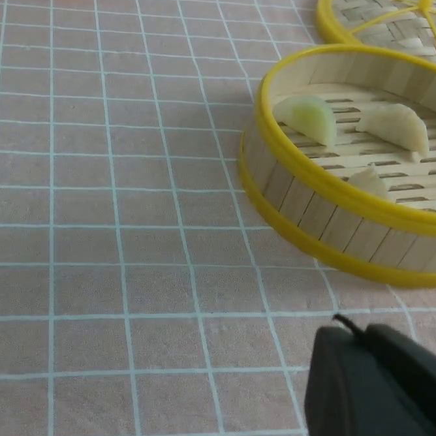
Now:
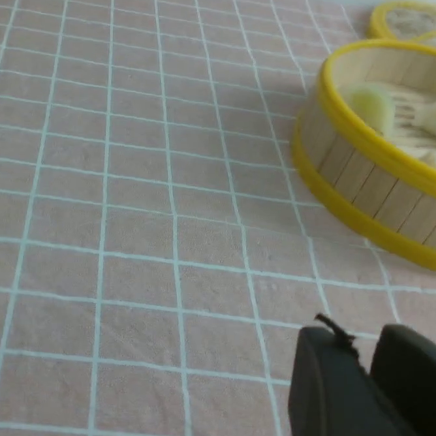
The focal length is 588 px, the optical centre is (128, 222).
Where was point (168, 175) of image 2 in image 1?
[115, 216]
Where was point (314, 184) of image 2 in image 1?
[262, 207]
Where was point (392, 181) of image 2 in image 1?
[333, 207]
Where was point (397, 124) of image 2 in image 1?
[342, 131]
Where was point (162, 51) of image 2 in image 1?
[104, 70]
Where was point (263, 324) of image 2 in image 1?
[215, 373]
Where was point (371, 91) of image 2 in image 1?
[310, 104]
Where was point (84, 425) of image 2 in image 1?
out of view
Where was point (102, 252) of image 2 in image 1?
[52, 317]
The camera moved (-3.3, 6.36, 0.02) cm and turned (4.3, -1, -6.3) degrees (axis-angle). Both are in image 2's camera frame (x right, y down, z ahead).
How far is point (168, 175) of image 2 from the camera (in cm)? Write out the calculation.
Same point in image 1: (115, 216)
Lens distortion: small
Corrected for the turn = (115, 216) rotated by (-4.3, 1, 6.3) degrees = (124, 259)
Disparity in y = 259 − 175 = 84 px
Pixels from centre = 259 − 222 = 37 px
Depth = (focal length × move down − pixels from centre × move ahead) / disparity = (588 × 6.36 − 37 × 0.02) / 84 = (3739.68 − 0.74) / 84 = 3738.94 / 84 = 44.5 cm
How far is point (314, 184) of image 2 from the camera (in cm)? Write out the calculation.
Same point in image 1: (262, 207)
Lens distortion: small
Corrected for the turn = (262, 207) rotated by (-4.3, 1, 6.3) degrees = (271, 267)
Disparity in y = 267 − 184 = 83 px
Pixels from centre = 267 − 222 = 45 px
Depth = (focal length × move down − pixels from centre × move ahead) / disparity = (588 × 6.36 − 45 × 0.02) / 83 = (3739.68 − 0.9) / 83 = 3738.78 / 83 = 45.0 cm
